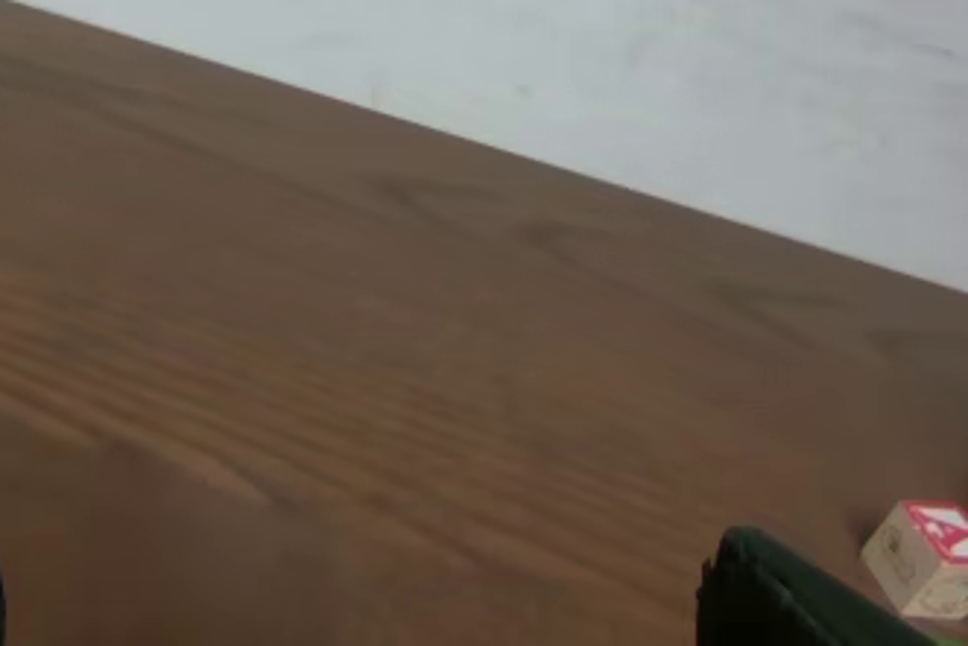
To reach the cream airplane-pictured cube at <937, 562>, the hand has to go right.
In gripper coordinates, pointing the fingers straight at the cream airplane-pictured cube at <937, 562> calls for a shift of 20.7 centimeters to the right and 17.7 centimeters down.
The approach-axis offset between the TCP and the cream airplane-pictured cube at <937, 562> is 17.8 centimeters.
